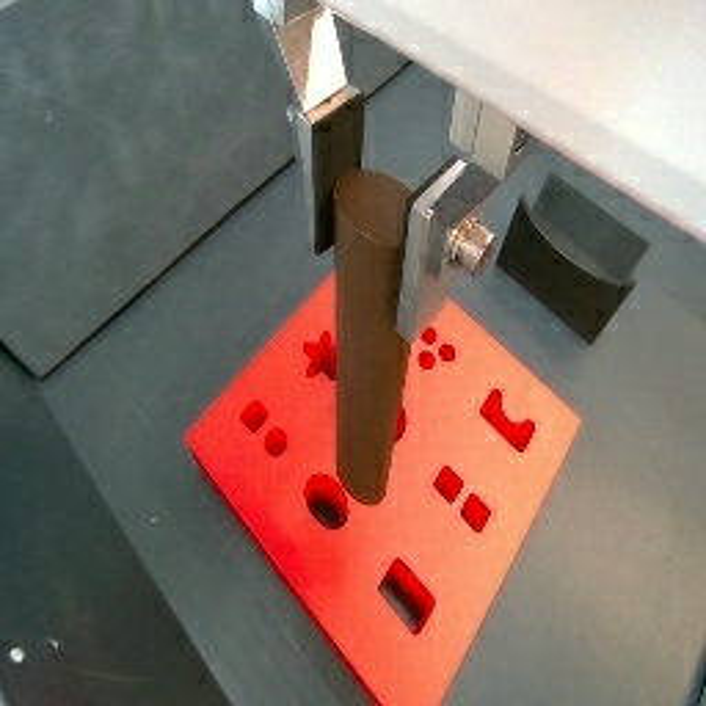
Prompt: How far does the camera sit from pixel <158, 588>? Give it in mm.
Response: 336 millimeters

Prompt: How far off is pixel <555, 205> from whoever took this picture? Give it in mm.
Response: 493 millimeters

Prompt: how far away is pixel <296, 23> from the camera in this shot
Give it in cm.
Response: 12.0 centimeters

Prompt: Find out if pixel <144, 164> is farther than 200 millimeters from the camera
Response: yes

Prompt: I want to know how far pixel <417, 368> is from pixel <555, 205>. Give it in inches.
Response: 10.3 inches

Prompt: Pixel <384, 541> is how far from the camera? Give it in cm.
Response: 30.8 centimeters

